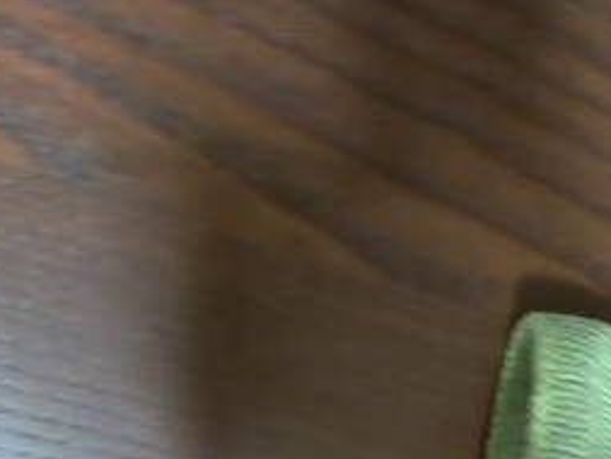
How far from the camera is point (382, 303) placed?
17.8cm

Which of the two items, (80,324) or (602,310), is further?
(602,310)

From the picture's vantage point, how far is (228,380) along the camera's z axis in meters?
0.171

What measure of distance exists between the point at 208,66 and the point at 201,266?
0.140 ft

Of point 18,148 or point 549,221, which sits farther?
point 549,221

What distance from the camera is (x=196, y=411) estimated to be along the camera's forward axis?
170 millimetres

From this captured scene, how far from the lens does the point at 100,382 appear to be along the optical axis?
167mm

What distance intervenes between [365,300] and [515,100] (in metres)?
0.060

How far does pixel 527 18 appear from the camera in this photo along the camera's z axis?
0.617 ft

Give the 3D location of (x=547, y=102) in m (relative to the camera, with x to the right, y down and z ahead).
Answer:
(0.059, -0.031, 0.188)

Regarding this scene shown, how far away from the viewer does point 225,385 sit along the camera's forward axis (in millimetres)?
171

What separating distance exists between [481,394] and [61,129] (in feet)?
0.358

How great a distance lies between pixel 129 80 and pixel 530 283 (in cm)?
10.1

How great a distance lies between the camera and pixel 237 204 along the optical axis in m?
0.174

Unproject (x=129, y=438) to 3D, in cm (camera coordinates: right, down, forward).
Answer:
(-3.7, 4.4, 16.7)

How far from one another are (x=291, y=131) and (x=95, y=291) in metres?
0.053

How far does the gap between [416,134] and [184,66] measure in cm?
5.3

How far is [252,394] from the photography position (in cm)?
17.2

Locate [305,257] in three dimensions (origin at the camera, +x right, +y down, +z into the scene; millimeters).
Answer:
(0, 6, 175)

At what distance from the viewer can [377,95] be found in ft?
0.591
